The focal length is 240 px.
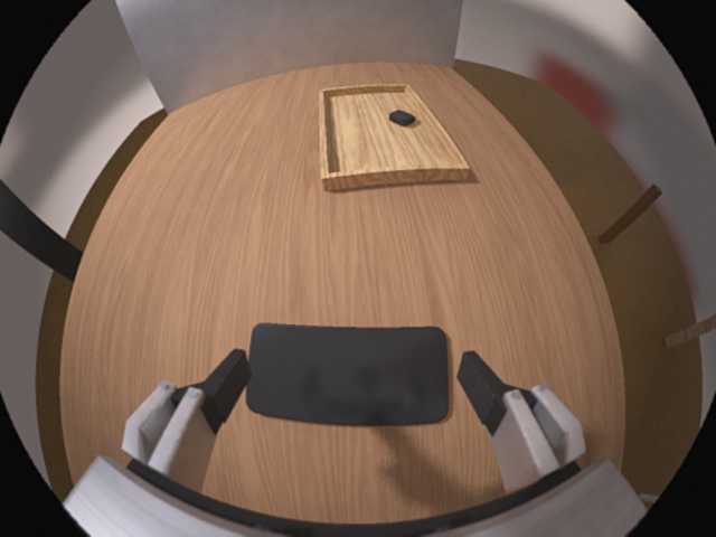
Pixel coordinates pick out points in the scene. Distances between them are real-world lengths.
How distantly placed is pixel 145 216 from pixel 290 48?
534 mm

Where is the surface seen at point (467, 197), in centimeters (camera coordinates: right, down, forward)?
(12.1, -7.9, 23.4)

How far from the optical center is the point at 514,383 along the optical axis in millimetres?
151

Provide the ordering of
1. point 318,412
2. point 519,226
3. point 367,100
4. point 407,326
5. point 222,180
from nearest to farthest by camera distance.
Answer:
point 318,412
point 407,326
point 519,226
point 222,180
point 367,100

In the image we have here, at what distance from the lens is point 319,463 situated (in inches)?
5.27

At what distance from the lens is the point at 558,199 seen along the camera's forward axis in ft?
0.77

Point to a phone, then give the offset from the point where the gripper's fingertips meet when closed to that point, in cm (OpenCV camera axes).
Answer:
(349, 374), offset (-0.4, 3.1, 6.0)

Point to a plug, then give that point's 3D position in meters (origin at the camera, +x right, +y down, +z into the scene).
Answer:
[402, 118], at (0.063, -0.214, 0.283)

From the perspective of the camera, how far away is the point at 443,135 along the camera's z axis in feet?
0.85

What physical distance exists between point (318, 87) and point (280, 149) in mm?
234

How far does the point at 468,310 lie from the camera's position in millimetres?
181

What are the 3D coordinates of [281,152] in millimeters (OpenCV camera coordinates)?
(-104, -157, 282)

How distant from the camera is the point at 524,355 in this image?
0.16 m

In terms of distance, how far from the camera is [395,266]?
202 mm

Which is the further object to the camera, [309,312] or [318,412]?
[309,312]

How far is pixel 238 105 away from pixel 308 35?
26.8 centimetres

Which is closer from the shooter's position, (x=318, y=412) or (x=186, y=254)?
(x=318, y=412)

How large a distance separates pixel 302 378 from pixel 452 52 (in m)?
0.79

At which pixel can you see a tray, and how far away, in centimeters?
[382, 139], 27.9 centimeters

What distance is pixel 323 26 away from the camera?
1.168 feet
